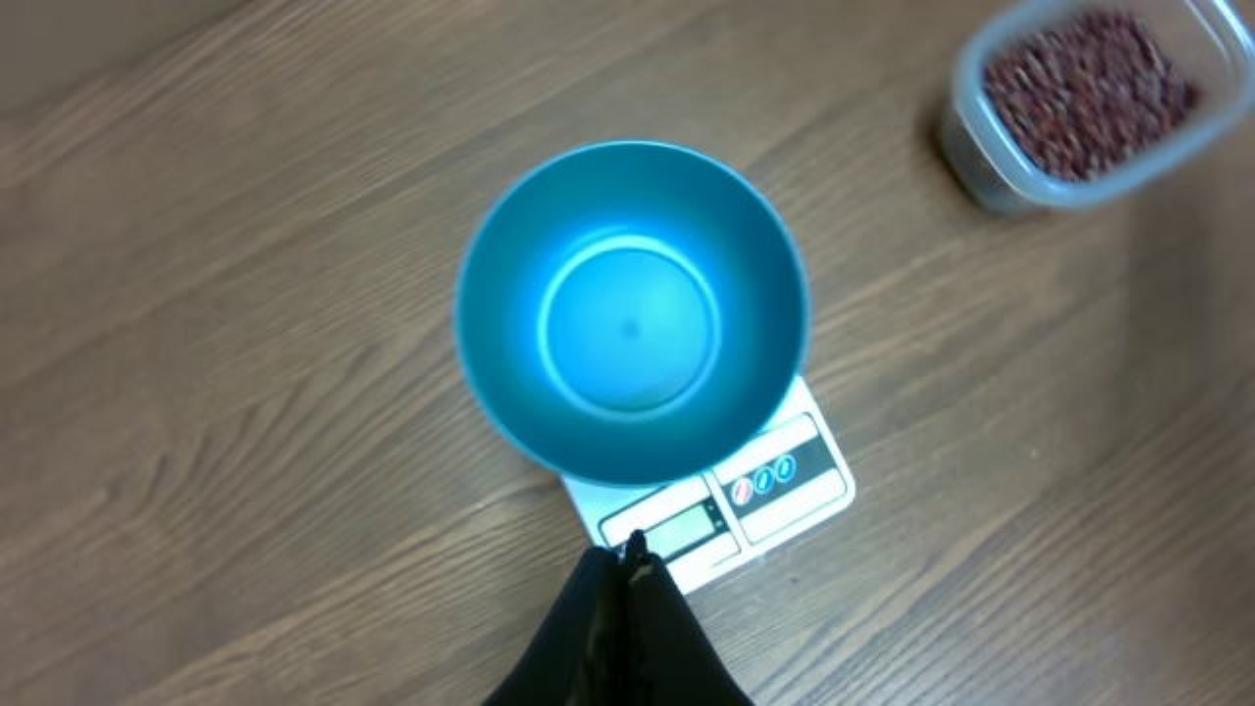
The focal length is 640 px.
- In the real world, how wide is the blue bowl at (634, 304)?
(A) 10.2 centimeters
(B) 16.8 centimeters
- B
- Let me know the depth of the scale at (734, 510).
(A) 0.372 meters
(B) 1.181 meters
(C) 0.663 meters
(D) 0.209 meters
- A
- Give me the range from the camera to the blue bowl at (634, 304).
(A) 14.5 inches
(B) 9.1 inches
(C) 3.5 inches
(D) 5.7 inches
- A
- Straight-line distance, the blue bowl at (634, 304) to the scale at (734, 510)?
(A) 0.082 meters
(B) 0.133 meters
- B
